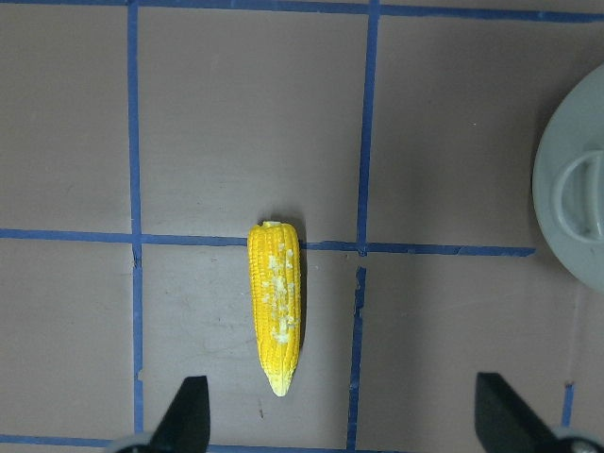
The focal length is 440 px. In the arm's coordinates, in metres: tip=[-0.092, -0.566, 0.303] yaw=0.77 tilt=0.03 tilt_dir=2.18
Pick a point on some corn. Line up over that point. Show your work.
Corn: pixel (274, 250)
Where the gripper would land: (317, 258)
Gap right in the picture ≈ -0.042 m
Gap up in the picture ≈ 0.016 m
Picture right, in the arm's axes = (cos(yaw), sin(yaw)) = (cos(0.77), sin(0.77)) = (0.718, 0.696)
Picture up, in the arm's axes = (-sin(yaw), cos(yaw)) = (-0.696, 0.718)
Move = gap right · picture right + gap up · picture up = -0.042 · (0.718, 0.696) + 0.016 · (-0.696, 0.718) = (-0.041, -0.018) m
Goal = tip + move = (-0.092, -0.566) + (-0.041, -0.018) = (-0.133, -0.584) m
Distance to move = √((-0.041)² + (-0.018)²) = 0.045 m
Lined up before moving (within 0.02 m)? 0.045 ≥ 0.02, so no
